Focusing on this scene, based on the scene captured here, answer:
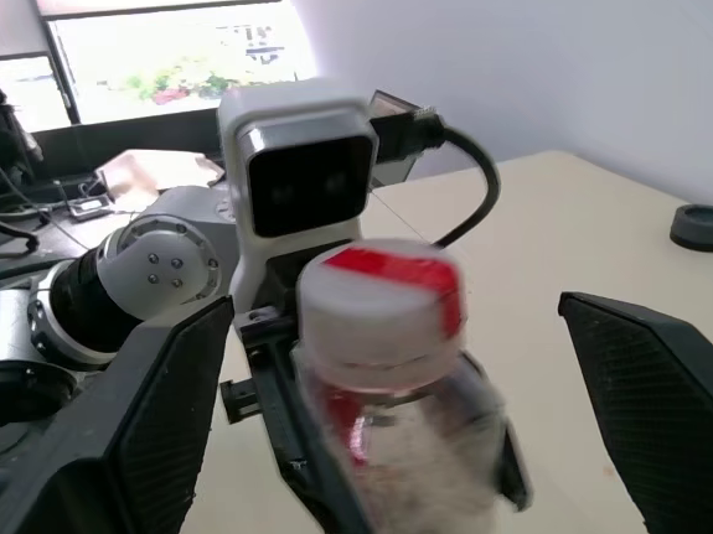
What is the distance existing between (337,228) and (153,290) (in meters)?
0.128

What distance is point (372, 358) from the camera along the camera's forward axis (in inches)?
3.81

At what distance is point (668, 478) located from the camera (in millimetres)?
71

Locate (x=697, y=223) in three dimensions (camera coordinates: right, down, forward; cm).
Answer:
(38.2, -4.8, 54.4)

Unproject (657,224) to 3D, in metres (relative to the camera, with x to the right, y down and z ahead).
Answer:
(0.365, -0.051, 0.589)

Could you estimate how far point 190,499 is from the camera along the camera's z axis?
3.13 inches

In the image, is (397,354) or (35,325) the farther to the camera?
(35,325)

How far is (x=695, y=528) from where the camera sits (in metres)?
0.067

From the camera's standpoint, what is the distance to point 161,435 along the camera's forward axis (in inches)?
2.60

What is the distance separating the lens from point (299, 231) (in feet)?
0.534

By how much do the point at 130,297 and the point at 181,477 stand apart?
19.8 centimetres

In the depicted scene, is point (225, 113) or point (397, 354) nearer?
point (397, 354)

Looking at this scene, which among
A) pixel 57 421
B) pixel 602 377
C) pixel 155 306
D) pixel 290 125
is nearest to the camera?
pixel 57 421

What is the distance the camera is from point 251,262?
170 mm

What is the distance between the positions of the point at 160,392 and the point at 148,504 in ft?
0.048

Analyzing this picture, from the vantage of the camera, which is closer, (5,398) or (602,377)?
(602,377)

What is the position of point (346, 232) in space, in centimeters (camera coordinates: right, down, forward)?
(-0.4, -1.2, 16.9)

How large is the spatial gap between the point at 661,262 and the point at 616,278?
0.202ft

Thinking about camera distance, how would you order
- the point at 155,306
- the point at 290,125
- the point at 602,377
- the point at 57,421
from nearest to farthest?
1. the point at 57,421
2. the point at 602,377
3. the point at 290,125
4. the point at 155,306

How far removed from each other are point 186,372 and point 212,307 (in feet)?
0.058

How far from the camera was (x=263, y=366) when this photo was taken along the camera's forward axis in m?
0.148

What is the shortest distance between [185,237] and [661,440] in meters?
0.214

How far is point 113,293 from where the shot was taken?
0.247 m
